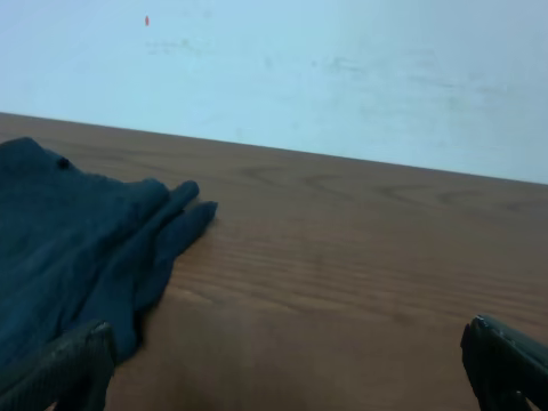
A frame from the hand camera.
Measured sideways from the fingers, the position of the navy cloth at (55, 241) is 192 millimeters to the left.
